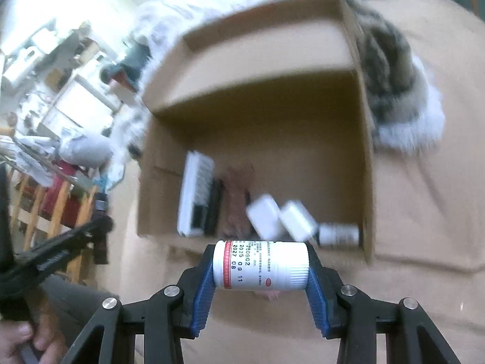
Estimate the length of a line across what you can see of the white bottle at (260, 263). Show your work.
Physical size ~ 2.5 cm
Endpoints: (260, 291), (261, 240)
Size in the image = sqrt((261 - 260)**2 + (291 - 240)**2) = 51 px
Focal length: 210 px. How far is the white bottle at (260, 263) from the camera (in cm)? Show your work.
Depth = focal length * physical size / size in the image = 210 * 2.5 / 51 = 10.3 cm
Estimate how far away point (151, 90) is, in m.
0.248
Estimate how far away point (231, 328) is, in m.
0.232
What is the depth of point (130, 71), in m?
0.430
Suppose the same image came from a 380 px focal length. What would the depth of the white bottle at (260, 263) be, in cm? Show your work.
Depth = focal length * physical size / size in the image = 380 * 2.5 / 51 = 18.6 cm
